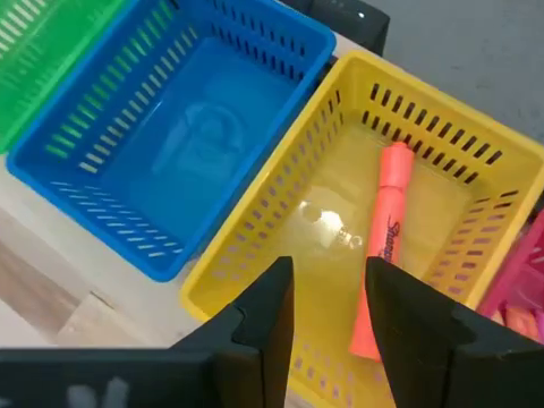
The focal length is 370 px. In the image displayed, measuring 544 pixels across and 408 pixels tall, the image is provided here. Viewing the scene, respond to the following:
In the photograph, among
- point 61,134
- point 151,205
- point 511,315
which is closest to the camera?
point 511,315

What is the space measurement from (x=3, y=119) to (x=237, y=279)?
200 millimetres

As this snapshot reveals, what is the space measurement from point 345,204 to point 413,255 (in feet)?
0.16

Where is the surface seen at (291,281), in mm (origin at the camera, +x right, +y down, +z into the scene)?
(5, 19, 89)

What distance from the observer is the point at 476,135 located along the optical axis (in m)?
0.17

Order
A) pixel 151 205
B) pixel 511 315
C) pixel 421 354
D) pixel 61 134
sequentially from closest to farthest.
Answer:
pixel 421 354
pixel 511 315
pixel 61 134
pixel 151 205

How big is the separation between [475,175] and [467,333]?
0.17m

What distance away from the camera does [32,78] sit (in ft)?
0.90

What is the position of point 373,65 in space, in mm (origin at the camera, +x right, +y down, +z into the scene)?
(50, -69, 180)

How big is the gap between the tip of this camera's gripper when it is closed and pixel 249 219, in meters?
0.08

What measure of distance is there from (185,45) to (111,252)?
145mm

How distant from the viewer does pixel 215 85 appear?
0.25 m

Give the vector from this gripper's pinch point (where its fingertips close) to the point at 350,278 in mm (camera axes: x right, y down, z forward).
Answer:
(29, 25, 105)

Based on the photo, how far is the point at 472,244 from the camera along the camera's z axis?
18.2 centimetres

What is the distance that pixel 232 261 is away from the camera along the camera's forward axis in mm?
191

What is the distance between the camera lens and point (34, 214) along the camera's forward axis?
10.06 inches

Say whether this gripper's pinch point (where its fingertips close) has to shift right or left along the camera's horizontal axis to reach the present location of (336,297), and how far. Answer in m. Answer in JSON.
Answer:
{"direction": "right", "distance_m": 0.020}

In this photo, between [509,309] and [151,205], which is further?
[151,205]

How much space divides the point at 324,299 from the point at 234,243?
69 millimetres

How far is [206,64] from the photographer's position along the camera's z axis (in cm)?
25.6

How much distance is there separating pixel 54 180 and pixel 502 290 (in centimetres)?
23.1

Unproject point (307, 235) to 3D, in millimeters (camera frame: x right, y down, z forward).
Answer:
(22, 19, 222)

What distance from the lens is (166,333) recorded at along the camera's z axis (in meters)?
0.23

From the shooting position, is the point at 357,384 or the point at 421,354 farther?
the point at 357,384

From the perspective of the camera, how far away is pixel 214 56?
0.26 metres

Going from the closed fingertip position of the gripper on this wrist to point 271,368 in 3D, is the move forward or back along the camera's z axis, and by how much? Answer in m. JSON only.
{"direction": "back", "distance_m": 0.042}

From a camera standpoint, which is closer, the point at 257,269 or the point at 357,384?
the point at 357,384
